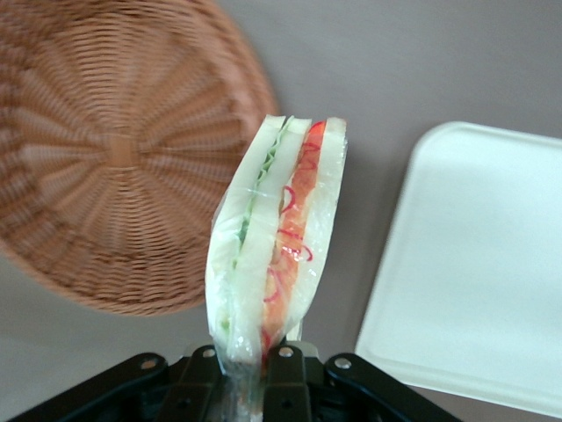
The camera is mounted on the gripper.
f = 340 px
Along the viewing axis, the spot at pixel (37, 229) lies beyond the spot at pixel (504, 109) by 5.4 cm.
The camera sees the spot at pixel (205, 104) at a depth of 28.5 cm.
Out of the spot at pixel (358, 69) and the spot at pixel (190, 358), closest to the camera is the spot at pixel (190, 358).
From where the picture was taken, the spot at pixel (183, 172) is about 30.7 cm away.
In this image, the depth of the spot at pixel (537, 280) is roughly 31.5 cm.
